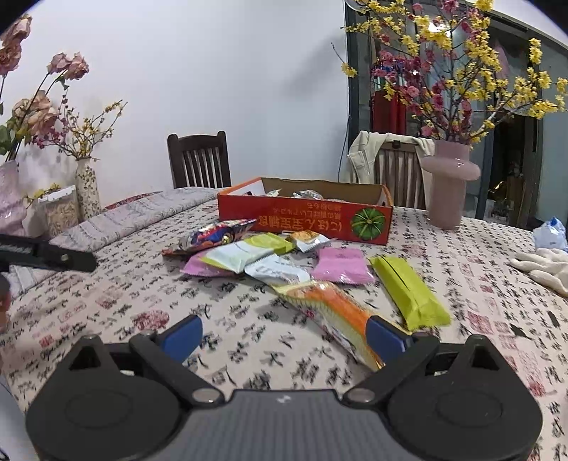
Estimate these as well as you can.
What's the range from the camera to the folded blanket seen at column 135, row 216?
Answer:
about 56.8 centimetres
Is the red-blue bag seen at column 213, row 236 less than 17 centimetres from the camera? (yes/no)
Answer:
no
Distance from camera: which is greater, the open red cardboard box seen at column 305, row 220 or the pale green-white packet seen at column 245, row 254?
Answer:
the open red cardboard box
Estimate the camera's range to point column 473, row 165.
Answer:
about 43.8 centimetres
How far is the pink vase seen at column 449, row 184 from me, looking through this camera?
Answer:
about 47.5 centimetres
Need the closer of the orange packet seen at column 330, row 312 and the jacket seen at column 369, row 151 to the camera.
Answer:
the orange packet
